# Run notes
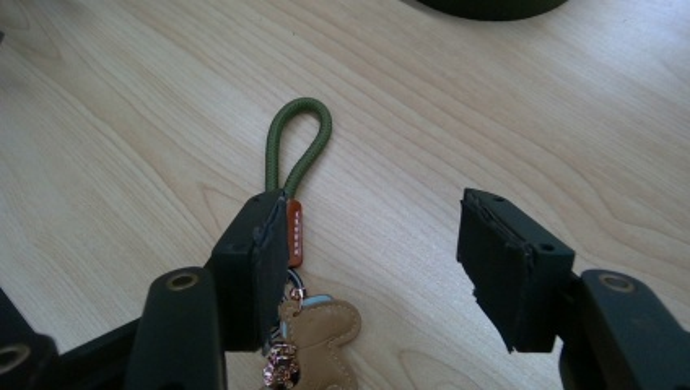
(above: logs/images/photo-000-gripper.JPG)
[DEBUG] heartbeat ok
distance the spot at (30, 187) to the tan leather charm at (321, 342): 0.181 meters
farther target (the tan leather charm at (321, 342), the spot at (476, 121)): the spot at (476, 121)
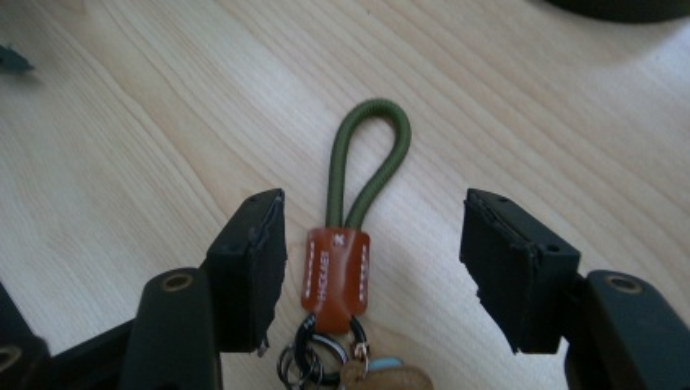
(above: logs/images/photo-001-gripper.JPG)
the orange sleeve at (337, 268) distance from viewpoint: 0.137 meters
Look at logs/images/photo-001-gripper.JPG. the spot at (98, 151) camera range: 0.165 meters
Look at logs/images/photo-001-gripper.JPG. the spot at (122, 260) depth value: 0.150 meters
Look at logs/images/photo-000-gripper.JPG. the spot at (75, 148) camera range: 0.201 meters
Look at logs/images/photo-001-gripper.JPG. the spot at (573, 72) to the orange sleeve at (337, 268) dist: 0.152 meters
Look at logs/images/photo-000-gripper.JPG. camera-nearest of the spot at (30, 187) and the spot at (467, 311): the spot at (467, 311)
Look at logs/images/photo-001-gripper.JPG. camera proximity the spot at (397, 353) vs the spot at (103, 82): the spot at (397, 353)
